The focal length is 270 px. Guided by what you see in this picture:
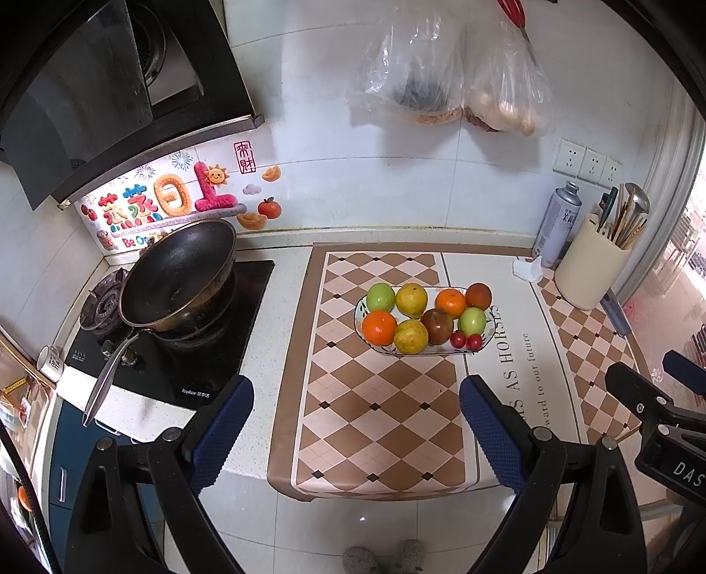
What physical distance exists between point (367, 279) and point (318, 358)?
0.712ft

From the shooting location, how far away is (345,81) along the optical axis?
38.6 centimetres

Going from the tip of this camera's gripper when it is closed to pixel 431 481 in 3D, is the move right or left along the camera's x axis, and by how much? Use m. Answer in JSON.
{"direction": "right", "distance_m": 0.114}

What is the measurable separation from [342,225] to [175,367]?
20.24 inches

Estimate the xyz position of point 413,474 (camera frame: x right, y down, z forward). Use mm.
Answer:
(88, 261, 337)

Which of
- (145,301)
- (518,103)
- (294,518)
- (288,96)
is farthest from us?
(294,518)

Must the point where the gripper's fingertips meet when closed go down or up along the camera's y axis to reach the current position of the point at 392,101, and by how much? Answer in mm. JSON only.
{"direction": "up", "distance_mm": 328}

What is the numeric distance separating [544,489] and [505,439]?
2.6cm

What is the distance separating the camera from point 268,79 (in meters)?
0.37

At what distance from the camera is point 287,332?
52.0 centimetres

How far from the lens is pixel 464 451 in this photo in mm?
351

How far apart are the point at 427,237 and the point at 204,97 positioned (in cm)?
59.8

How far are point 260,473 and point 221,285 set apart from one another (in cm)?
33.3

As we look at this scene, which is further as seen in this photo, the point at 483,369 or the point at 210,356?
the point at 210,356

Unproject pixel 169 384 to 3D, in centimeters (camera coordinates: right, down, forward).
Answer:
(-38.0, 17.3, 44.0)

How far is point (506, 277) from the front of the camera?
0.58 metres

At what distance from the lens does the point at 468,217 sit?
61.8 centimetres

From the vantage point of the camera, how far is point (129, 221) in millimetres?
619

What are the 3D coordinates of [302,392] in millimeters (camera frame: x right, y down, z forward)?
(-89, 158, 438)

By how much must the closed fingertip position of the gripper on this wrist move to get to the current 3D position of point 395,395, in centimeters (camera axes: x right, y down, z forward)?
(6.7, 12.3, 29.6)

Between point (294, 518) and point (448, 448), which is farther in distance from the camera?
point (294, 518)

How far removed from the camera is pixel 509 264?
613 millimetres

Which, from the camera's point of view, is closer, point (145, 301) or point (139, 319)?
point (139, 319)

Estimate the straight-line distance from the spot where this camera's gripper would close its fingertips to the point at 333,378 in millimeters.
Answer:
341

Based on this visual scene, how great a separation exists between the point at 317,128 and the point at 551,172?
557 millimetres

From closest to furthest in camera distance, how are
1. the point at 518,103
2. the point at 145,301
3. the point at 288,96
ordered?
1. the point at 518,103
2. the point at 288,96
3. the point at 145,301

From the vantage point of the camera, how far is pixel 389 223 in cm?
65.1
